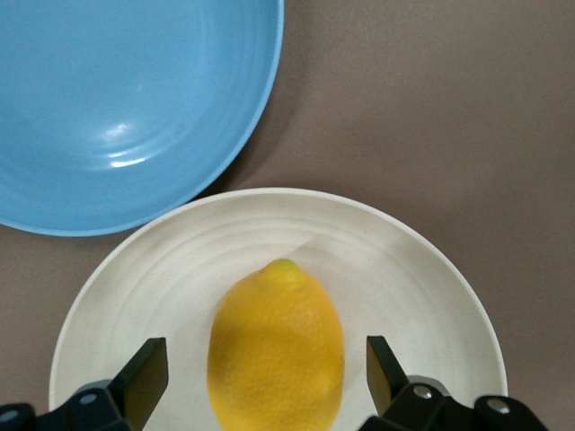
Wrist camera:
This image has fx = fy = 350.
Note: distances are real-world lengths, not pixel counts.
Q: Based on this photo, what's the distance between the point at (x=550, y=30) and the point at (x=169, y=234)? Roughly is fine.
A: 21 centimetres
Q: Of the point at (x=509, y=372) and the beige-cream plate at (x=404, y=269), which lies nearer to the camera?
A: The beige-cream plate at (x=404, y=269)
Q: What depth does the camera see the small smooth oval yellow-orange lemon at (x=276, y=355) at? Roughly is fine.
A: 13 centimetres
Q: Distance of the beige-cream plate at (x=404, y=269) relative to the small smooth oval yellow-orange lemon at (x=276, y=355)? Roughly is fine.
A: 8 centimetres
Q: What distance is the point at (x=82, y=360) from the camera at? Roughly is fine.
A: 17 centimetres
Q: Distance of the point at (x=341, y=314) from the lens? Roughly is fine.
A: 18 centimetres
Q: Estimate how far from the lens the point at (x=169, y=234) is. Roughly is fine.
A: 16 centimetres
